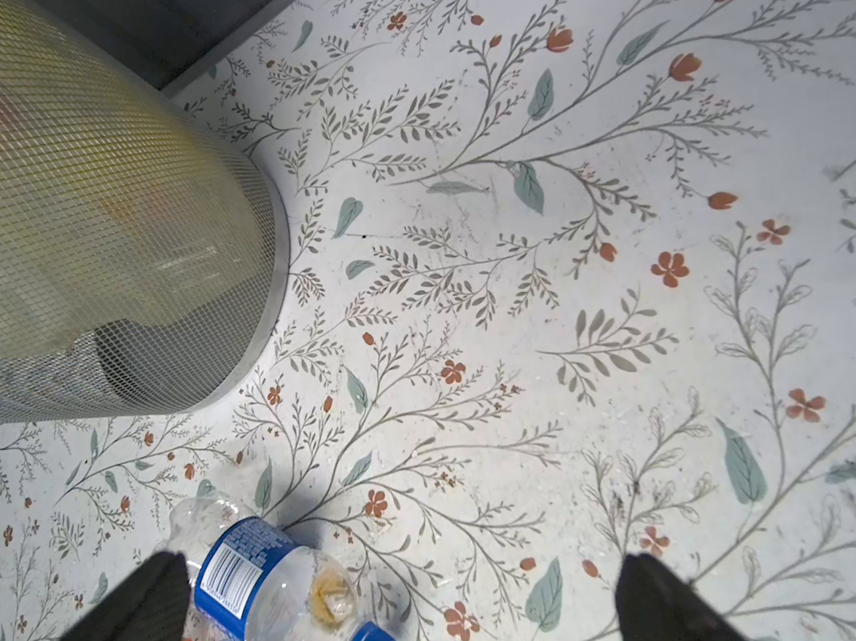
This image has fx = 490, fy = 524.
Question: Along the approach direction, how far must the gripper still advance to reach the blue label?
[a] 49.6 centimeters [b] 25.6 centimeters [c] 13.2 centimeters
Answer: [c] 13.2 centimeters

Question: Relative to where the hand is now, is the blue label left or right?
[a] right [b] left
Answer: [b] left

